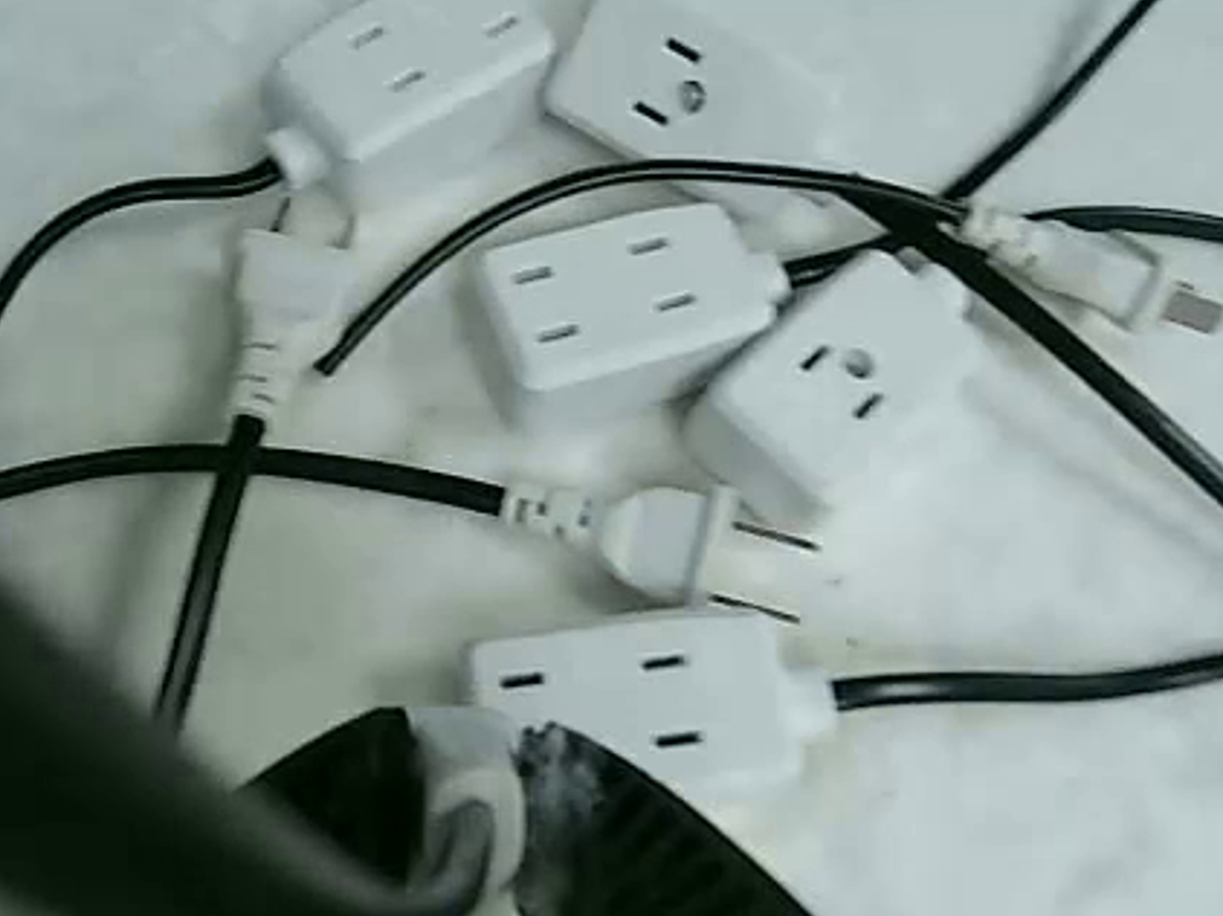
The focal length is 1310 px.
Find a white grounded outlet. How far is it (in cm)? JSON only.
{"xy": [424, 76], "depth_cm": 24.5}
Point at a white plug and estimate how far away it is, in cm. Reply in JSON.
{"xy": [610, 314], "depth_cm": 23.1}
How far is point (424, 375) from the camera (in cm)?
24.5
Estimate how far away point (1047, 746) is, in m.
0.23
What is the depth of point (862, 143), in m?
0.28
